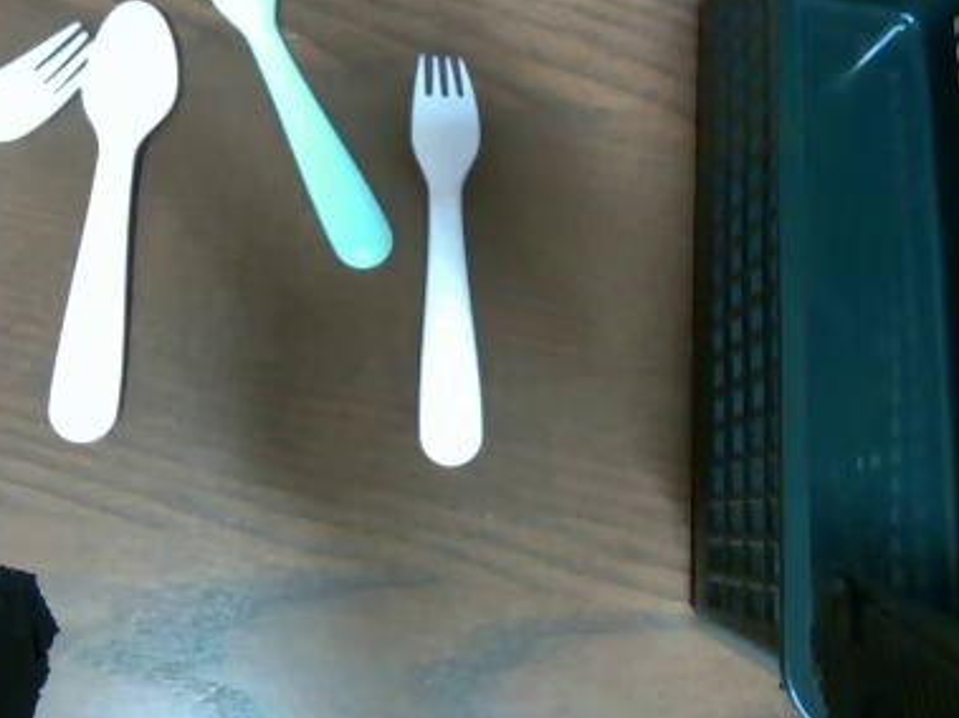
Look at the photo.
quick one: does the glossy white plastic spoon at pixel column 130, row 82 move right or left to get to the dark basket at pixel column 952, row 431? right
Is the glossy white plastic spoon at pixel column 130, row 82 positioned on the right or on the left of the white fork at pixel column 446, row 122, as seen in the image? left
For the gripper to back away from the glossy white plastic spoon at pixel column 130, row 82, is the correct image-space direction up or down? down
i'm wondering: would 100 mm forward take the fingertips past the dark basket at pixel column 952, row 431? no
